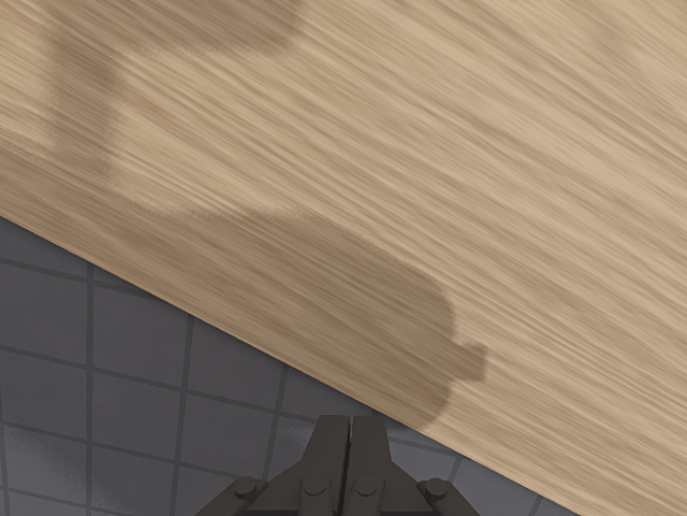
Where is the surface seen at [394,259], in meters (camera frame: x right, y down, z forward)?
(0.015, 0.000, 0.114)

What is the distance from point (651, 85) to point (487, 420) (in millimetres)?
103

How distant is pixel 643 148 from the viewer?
95mm

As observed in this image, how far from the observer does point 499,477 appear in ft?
0.44

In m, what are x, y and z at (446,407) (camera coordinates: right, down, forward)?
(0.033, 0.047, 0.127)

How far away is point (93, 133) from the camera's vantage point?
0.12 meters

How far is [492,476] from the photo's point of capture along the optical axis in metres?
0.14

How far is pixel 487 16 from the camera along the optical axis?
0.09m

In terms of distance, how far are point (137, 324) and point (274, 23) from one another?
9.7 cm

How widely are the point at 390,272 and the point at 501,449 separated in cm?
7.1

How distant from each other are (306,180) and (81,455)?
0.431 ft

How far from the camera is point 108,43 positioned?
108 mm

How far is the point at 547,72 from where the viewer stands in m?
0.09

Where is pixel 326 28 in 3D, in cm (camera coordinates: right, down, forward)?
(-0.3, -5.4, 9.9)

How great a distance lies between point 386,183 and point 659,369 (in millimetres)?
97

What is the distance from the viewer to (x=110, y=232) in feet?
0.41

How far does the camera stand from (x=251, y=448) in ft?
0.48
